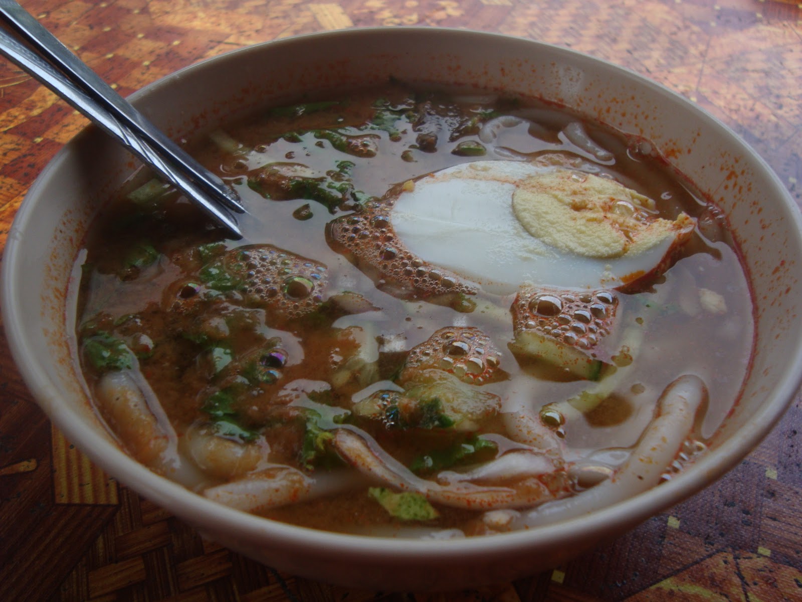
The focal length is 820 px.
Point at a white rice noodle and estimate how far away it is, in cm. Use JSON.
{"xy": [433, 489], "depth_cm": 12.6}
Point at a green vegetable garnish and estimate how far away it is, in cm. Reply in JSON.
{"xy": [454, 454], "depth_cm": 13.0}
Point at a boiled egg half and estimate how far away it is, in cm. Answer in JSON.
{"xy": [534, 226], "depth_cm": 16.6}
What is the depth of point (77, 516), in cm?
13.1
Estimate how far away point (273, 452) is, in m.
0.131
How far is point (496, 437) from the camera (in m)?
0.133
